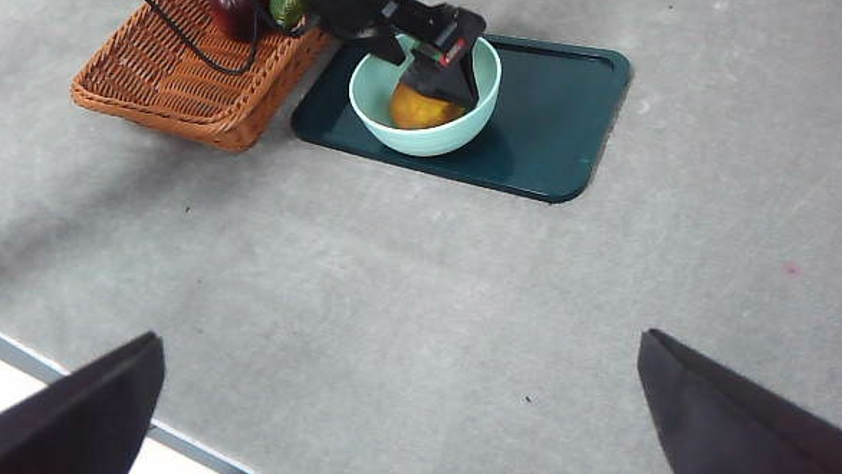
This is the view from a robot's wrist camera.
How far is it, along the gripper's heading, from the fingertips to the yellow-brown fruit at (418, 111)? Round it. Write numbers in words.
forty centimetres
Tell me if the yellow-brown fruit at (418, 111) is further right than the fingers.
yes
